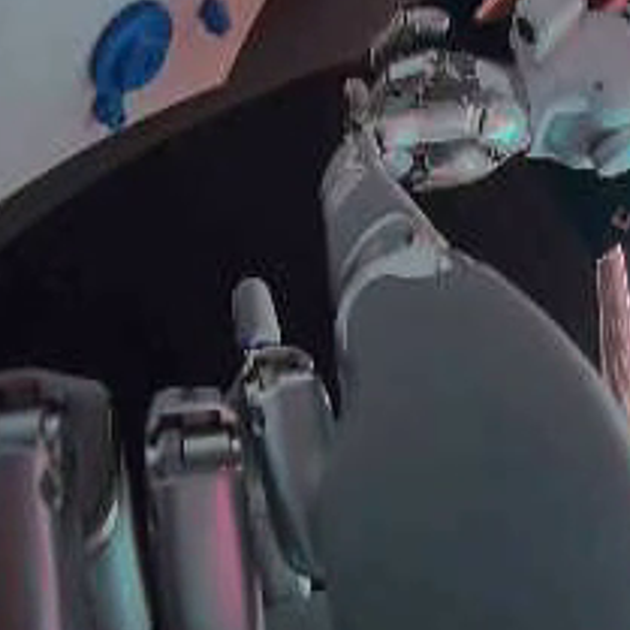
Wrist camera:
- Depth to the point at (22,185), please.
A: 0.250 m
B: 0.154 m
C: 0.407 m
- A
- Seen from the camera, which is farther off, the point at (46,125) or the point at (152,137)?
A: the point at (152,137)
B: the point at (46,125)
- A
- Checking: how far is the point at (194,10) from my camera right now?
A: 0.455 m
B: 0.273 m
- B
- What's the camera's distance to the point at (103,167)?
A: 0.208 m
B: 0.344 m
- B
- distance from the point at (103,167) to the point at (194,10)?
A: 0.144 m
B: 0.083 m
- A
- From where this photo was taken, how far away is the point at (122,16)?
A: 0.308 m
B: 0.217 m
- B
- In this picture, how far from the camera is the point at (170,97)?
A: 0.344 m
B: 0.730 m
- A
